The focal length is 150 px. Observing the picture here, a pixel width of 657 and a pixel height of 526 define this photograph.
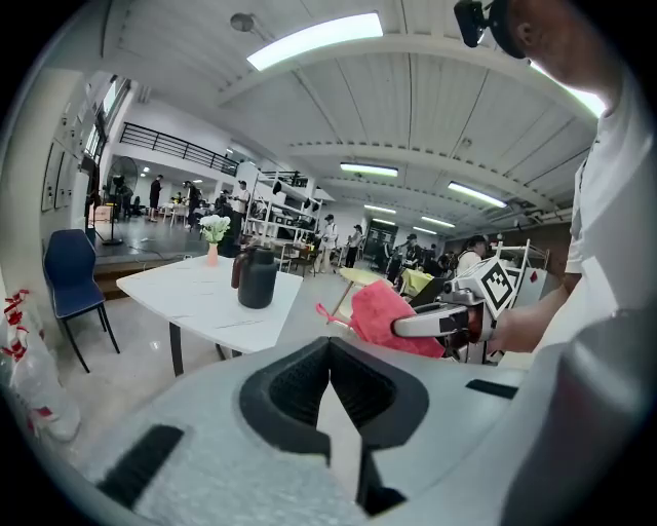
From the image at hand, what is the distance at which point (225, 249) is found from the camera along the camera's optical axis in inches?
95.46

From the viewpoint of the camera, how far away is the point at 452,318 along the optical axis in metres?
0.165

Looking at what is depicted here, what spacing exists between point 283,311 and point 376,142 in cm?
311.9

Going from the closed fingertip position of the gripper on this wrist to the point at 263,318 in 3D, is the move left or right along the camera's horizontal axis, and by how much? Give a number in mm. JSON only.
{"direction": "left", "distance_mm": 230}

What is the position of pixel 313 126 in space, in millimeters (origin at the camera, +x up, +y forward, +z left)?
(2414, 2281, 265)

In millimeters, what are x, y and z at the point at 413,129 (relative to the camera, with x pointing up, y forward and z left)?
(1935, 1717, -1258)

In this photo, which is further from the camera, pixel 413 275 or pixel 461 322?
pixel 413 275

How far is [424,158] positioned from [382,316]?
3.216 metres

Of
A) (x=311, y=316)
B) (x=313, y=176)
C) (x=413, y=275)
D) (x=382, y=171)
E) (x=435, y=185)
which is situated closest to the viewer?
(x=311, y=316)

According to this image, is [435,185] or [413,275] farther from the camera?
[435,185]

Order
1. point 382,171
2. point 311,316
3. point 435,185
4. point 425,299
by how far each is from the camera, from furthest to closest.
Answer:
point 435,185 → point 382,171 → point 311,316 → point 425,299

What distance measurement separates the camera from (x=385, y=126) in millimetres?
1859

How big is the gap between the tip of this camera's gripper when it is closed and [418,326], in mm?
131

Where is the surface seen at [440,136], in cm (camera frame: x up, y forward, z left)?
(181.6, 159.0, -164.3)

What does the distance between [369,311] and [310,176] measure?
495.1 centimetres

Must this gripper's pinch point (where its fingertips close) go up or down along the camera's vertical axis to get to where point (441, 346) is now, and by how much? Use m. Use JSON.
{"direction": "down", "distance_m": 0.070}

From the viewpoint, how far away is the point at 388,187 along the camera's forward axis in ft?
13.618

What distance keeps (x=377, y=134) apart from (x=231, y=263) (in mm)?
2833

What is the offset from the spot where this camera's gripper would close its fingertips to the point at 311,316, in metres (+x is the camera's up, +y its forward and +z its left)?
(-0.699, 1.865, 0.230)

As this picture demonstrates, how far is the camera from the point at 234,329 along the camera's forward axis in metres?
0.394

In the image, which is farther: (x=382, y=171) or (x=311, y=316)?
(x=382, y=171)

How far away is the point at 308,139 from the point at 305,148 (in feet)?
1.109

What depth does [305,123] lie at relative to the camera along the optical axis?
7.264 feet

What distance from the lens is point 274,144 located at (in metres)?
2.863

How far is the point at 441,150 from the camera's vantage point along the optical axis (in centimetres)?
188.7

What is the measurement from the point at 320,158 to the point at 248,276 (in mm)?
3985

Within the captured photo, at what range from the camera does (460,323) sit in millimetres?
163
